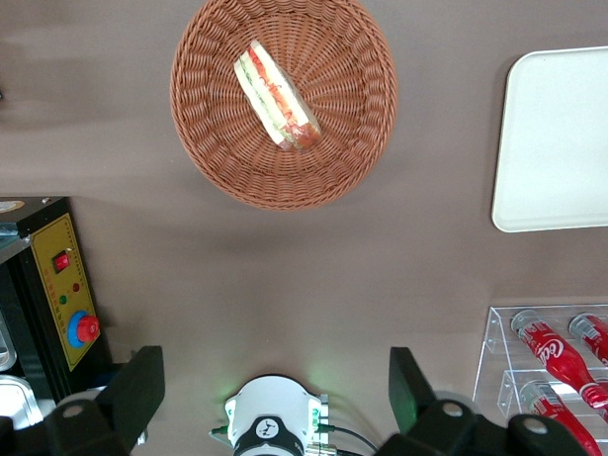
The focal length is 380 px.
- Camera-to-sandwich range?
- 45.0 centimeters.
- What is the direct line distance between the spot at pixel [224, 56] and the basket at [330, 169]?
- Close to 20.9 centimeters.
